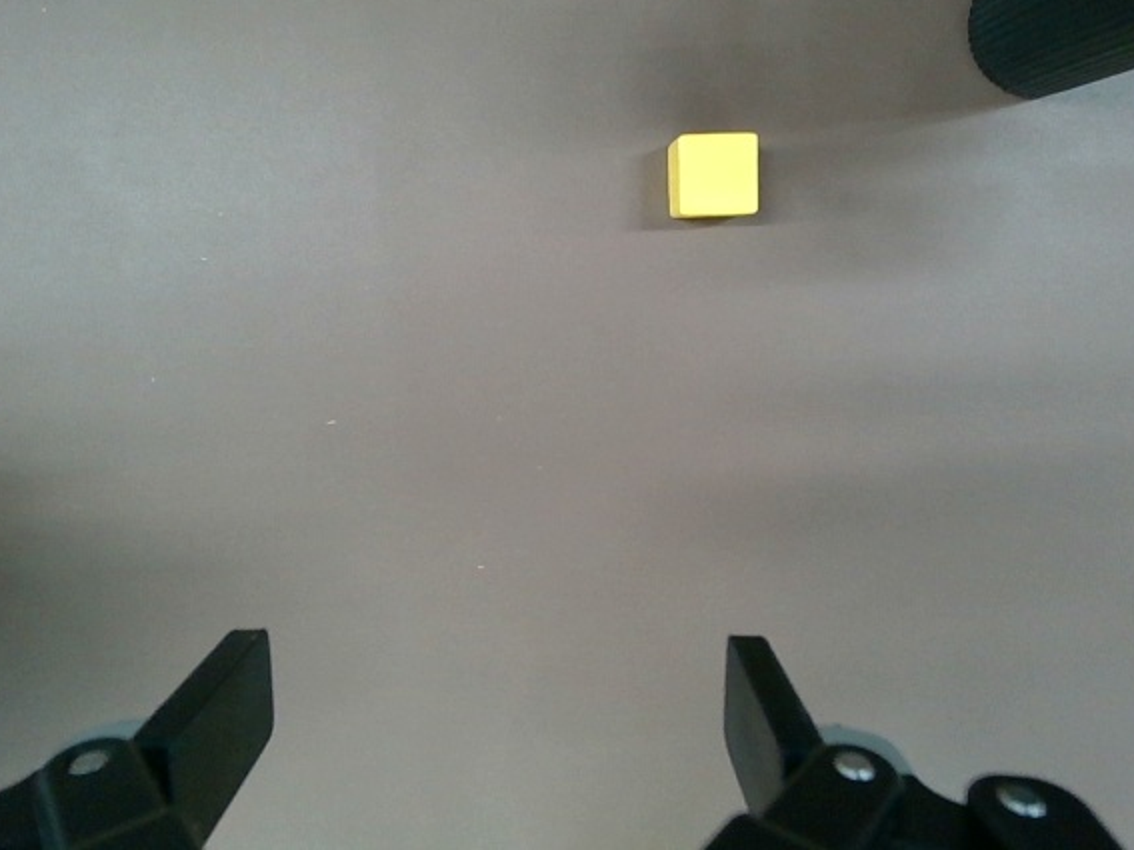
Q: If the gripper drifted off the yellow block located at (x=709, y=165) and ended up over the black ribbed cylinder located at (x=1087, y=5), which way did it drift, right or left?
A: right
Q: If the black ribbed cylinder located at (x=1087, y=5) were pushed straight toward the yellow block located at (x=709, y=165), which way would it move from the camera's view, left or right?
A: left
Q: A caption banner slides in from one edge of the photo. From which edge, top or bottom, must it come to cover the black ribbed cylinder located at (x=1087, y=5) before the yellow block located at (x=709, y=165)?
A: top
